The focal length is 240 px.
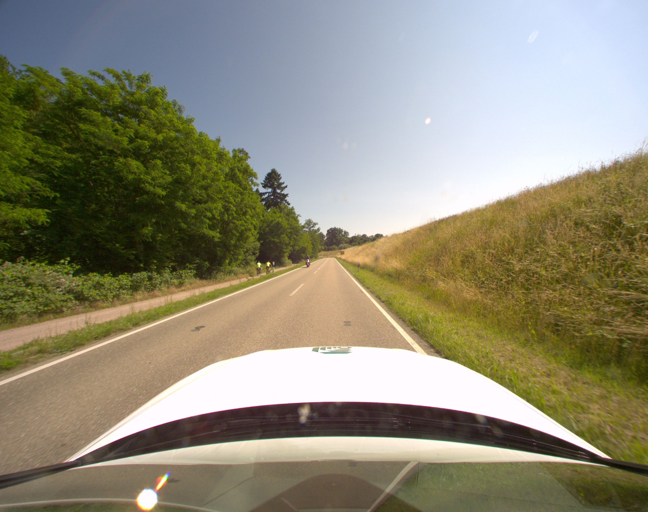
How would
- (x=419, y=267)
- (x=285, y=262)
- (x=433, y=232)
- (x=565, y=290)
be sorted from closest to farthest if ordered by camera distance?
(x=565, y=290), (x=419, y=267), (x=433, y=232), (x=285, y=262)

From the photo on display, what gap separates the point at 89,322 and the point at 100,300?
4.56 m

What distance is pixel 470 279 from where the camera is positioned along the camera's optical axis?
7779mm

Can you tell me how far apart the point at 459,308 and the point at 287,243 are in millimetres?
43568

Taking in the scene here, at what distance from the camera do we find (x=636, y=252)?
417 cm

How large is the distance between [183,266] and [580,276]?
2065 cm

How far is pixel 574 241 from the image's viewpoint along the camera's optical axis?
5.70 meters

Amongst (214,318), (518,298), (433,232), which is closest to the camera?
(518,298)

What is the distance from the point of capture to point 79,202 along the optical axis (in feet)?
40.8

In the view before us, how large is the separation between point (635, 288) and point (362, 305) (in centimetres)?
530

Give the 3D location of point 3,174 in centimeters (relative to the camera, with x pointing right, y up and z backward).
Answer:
(-1047, 255, -781)

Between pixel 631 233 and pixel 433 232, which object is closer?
pixel 631 233

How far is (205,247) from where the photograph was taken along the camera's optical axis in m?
23.4

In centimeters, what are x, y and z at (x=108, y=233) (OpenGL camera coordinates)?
(-1131, 107, -1245)

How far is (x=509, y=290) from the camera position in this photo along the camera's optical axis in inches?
214

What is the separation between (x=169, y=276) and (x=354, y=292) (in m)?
11.5

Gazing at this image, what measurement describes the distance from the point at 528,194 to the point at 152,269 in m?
20.0

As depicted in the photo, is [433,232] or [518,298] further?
[433,232]

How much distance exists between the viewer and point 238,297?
30.0 feet

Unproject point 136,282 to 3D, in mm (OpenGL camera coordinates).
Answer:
(-9869, -1394, -12475)

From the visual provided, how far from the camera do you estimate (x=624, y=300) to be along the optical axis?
3.79m

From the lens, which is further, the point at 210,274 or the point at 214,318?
the point at 210,274

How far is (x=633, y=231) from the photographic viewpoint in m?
4.94
